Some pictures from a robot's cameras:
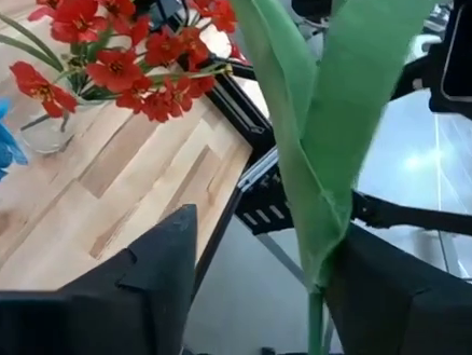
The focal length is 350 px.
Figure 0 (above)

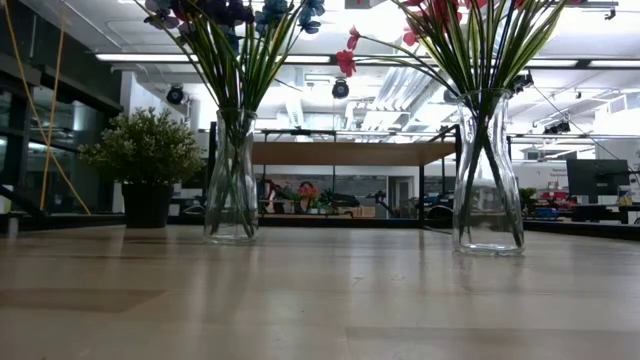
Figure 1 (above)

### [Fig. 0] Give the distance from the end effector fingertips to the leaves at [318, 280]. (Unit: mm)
about 25 mm

